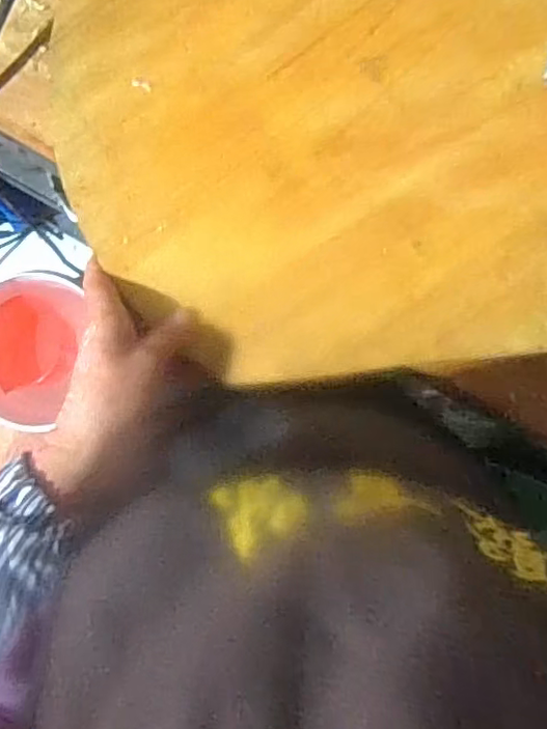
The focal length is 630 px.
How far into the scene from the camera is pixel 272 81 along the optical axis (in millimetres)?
402

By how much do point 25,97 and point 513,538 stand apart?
1.220 ft

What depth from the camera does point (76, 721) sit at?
207mm

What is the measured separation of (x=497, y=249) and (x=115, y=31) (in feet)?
0.908

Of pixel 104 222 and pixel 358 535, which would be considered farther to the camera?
pixel 104 222

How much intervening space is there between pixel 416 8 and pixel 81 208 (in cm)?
24.6

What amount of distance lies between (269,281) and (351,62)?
0.147 metres

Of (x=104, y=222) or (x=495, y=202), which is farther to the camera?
(x=495, y=202)

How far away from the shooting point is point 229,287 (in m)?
0.403

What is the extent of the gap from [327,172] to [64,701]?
325 mm

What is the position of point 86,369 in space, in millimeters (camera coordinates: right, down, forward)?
(-109, 2, 350)

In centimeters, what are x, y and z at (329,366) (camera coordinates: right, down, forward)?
(3.0, -0.1, 41.6)

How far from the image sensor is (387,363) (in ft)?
1.396

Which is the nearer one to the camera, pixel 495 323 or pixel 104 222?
pixel 104 222

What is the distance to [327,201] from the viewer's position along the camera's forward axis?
412 mm

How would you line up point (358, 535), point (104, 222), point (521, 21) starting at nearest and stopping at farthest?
point (358, 535)
point (104, 222)
point (521, 21)

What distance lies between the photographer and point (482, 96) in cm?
42.7

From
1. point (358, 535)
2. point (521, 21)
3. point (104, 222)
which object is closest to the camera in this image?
point (358, 535)

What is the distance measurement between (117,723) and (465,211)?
0.352 metres

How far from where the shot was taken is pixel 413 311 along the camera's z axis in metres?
0.427

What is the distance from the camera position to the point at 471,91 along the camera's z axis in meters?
0.425

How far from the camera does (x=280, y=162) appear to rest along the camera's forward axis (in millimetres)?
406

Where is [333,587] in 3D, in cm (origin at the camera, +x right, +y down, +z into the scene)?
(1.7, 7.3, 22.4)
